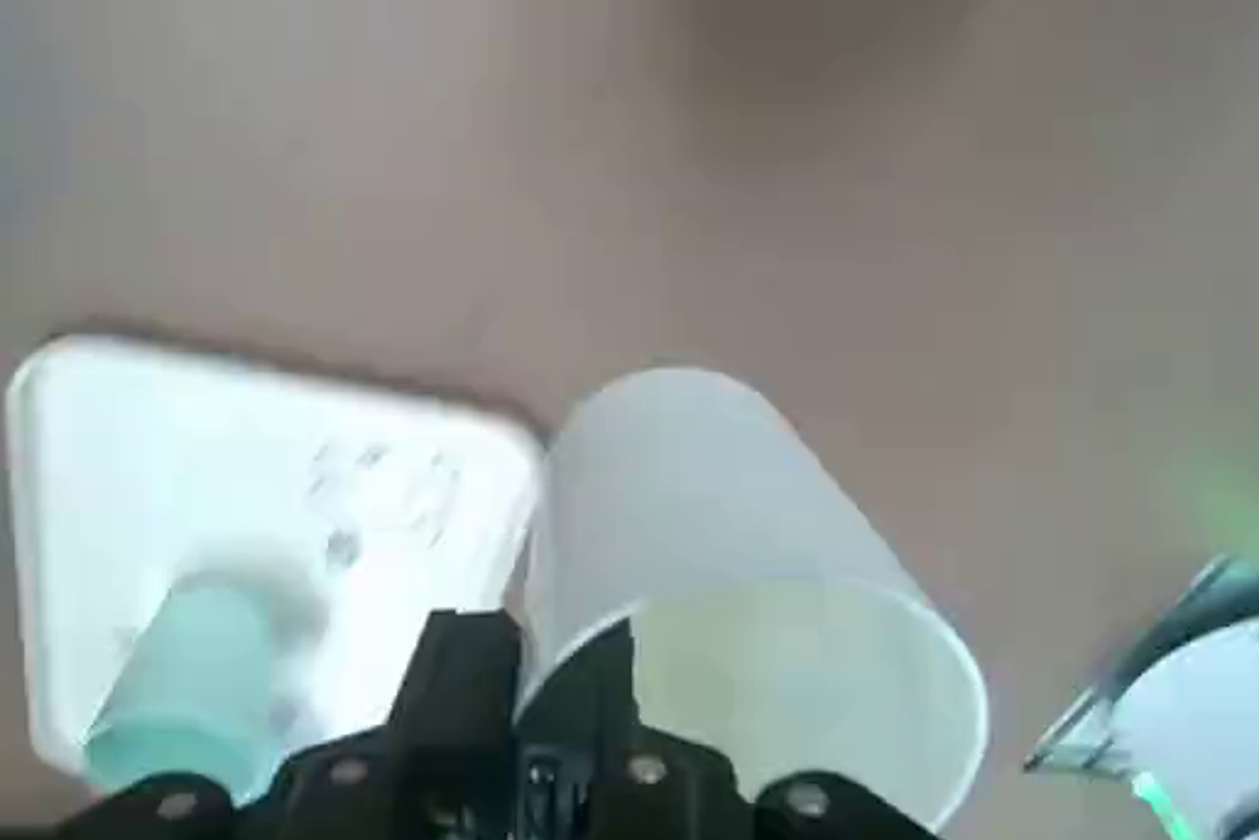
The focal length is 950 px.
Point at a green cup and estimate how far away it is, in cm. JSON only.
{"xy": [187, 708], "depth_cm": 39.4}
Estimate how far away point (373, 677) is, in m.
0.51
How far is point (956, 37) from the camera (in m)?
0.32
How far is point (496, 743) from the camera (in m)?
0.11
